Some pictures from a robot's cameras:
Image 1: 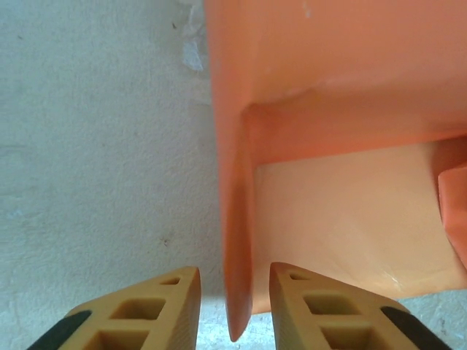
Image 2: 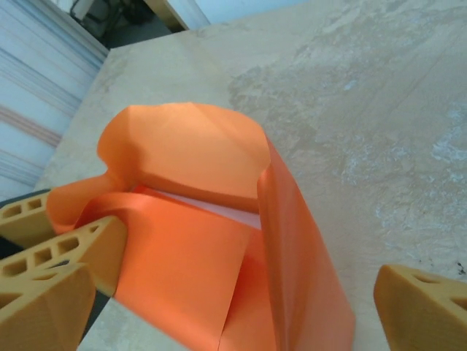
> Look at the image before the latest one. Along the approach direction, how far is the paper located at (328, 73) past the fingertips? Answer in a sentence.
The fingertips would come level with the paper located at (328, 73) after a forward move of 1.7 in.
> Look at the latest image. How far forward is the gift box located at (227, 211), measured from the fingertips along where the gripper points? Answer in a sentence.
The axial distance from the jaws to the gift box located at (227, 211) is 2.6 in.
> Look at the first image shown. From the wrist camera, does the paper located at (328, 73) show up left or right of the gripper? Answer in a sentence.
Relative to the gripper, the paper located at (328, 73) is on the right.
